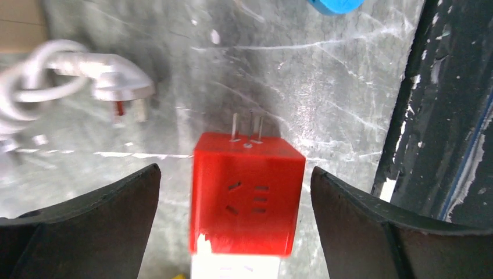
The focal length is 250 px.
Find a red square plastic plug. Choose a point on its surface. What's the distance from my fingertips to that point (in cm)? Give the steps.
Where the fingertips would meet: pixel (235, 170), depth ≈ 14.9 cm
Red square plastic plug: pixel (249, 171), depth ≈ 12.9 cm
Forward = object depth - fingertip depth = 12.9 - 14.9 = -2.0 cm
Right of the fingertips ≈ 0.8 cm
Down from the fingertips ≈ -0.2 cm
Total distance = √(forward² + right² + down²) = √((-2.0)² + 0.8² + (-0.2)²) = 2.2 cm
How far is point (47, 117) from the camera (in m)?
0.171
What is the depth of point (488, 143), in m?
0.195
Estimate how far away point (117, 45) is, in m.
0.158
